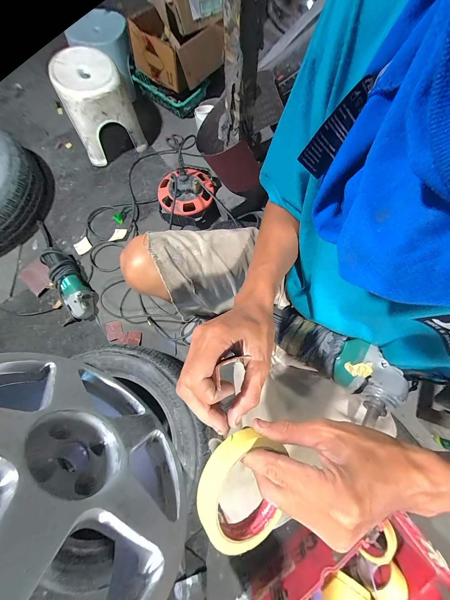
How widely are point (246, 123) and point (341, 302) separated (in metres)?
0.507

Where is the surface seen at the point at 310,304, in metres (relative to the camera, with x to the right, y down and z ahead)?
(0.145, 0.007, 0.372)

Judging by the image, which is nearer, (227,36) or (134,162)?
(227,36)

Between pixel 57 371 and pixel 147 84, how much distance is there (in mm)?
1208

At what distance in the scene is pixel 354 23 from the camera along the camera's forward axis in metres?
0.145

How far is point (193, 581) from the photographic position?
1.848ft

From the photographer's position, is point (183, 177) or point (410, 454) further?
point (183, 177)

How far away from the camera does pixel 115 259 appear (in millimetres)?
837

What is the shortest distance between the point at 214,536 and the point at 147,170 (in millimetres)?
1083

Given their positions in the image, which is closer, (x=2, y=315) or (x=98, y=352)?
(x=98, y=352)

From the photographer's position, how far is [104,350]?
1.953ft

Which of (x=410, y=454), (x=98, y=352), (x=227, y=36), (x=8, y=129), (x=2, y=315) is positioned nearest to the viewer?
(x=410, y=454)

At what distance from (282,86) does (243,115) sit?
0.234 metres

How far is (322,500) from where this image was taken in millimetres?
152

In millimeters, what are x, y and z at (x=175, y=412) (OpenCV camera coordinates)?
(-121, 277, 539)

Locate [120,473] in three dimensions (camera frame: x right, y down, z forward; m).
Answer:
(-0.185, 0.306, 0.388)

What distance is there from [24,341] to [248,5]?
1022 mm

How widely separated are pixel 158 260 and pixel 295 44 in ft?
2.381

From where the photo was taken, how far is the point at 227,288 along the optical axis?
14.90 inches

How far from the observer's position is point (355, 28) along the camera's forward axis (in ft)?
0.480

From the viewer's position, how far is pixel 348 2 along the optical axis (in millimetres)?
147

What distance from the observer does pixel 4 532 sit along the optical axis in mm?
237

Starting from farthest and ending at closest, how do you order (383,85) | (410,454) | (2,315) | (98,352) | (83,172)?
(83,172), (2,315), (98,352), (410,454), (383,85)
